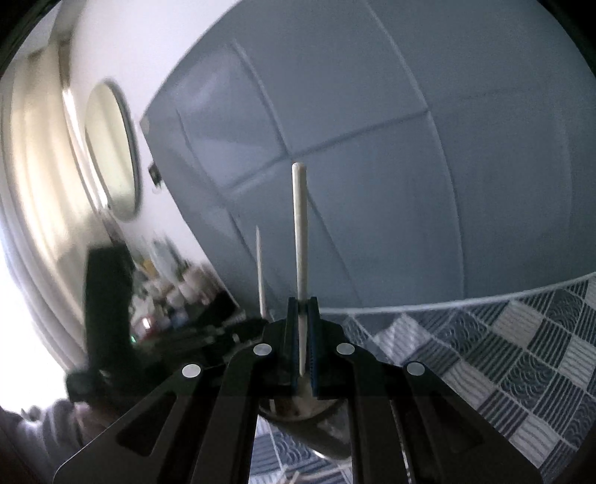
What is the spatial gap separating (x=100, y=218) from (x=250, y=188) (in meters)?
1.04

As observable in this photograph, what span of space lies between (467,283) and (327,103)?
0.35 meters

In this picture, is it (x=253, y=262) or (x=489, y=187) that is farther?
(x=253, y=262)

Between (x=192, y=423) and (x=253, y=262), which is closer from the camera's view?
(x=192, y=423)

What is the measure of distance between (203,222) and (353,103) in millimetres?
432

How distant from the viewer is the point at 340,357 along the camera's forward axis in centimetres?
7.4

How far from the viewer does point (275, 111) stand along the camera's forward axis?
0.973 feet

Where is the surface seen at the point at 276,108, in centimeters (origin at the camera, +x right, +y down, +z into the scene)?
(-3.0, -20.7, 29.3)

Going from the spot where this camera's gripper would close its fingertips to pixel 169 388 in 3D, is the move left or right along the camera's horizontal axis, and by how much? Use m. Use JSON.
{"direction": "left", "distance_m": 0.042}

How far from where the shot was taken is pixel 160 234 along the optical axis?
69.2 cm

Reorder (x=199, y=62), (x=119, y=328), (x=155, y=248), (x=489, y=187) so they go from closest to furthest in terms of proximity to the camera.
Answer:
(x=119, y=328), (x=489, y=187), (x=199, y=62), (x=155, y=248)

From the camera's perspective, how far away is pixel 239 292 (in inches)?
24.41

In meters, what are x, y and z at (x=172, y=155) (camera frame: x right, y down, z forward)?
(-0.294, -0.221, 0.453)

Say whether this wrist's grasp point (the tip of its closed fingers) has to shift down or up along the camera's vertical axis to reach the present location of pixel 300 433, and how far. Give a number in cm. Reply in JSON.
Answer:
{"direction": "down", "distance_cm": 12.0}

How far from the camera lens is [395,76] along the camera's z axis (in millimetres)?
199

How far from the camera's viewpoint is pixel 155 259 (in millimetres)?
692

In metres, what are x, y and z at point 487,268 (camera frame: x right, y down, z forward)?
(0.297, 0.032, 0.263)

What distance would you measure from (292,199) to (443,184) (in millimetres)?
233

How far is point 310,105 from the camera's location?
0.885 ft

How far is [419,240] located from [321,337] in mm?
278

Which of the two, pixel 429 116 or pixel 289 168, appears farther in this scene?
pixel 289 168

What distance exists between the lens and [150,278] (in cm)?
79.2

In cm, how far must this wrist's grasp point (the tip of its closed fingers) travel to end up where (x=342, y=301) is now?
34.1

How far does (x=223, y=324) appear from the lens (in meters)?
0.61

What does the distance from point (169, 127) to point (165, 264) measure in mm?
447

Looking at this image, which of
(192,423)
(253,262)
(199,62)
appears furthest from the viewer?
(253,262)

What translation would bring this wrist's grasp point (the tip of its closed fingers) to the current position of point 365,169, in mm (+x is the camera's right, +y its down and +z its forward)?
(92, -142, 157)
